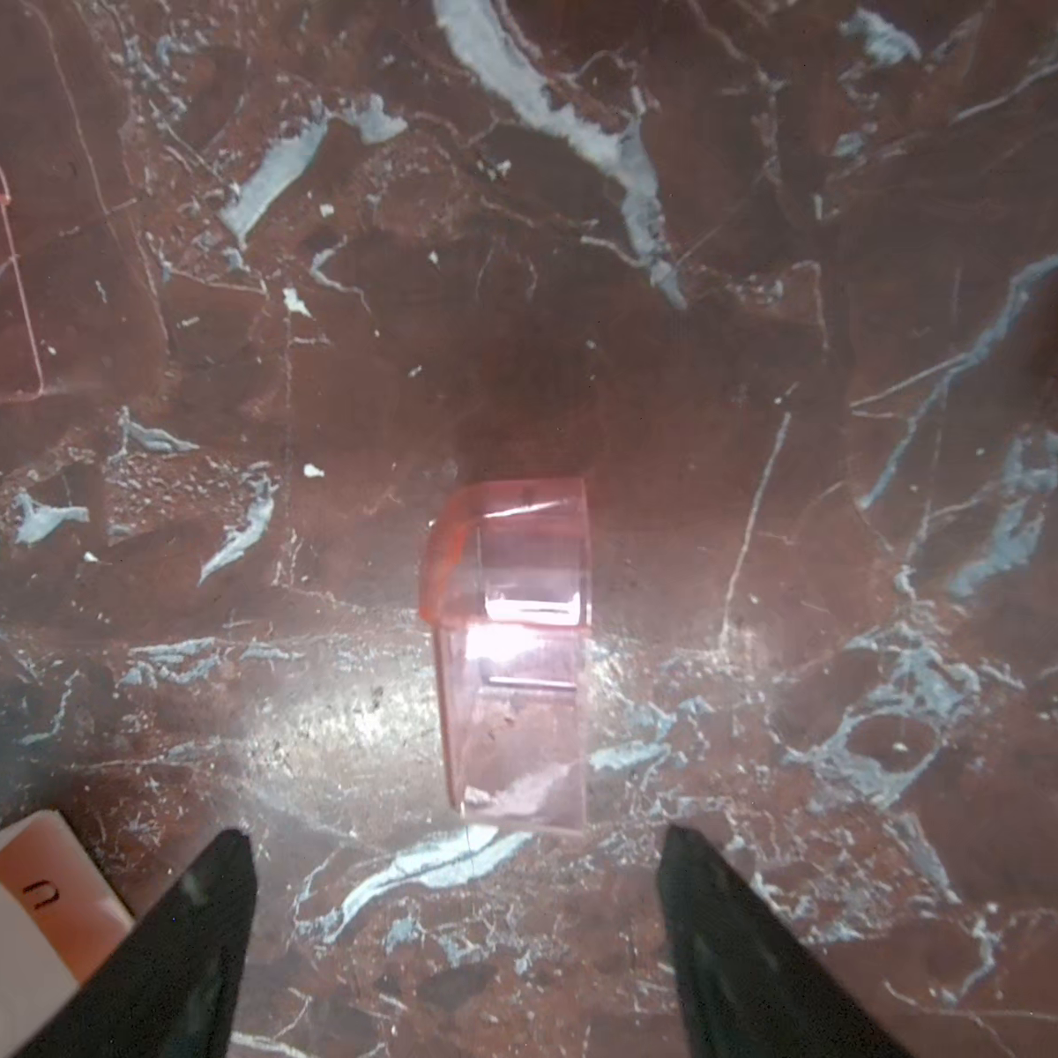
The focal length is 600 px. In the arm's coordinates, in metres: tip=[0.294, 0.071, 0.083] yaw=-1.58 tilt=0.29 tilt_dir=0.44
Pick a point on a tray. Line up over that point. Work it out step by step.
Tray: pixel (515, 659)
Where the gripper would land: (491, 659)
Offset right in the picture ≈ 0.007 m
Offset up in the picture ≈ 0.000 m
Picture right, in the arm's axes = (cos(yaw), sin(yaw)) = (cos(-1.58), sin(-1.58)) = (-0.009, -1.000)
Picture up, in the arm's axes = (-sin(yaw), cos(yaw)) = (1.000, -0.009)
Move = offset right * picture right + offset up * picture up = 0.007 * (-0.009, -1.000) + 0.000 * (1.000, -0.009) = (0.000, -0.007) m
Target = tip + move = (0.294, 0.071) + (0.000, -0.007) = (0.294, 0.064) m
Distance to move = sqrt(0.000^2 + (-0.007)^2) = 0.007 m
Lined up before the move (within 0.02 m)? 0.007 < 0.02, so yes
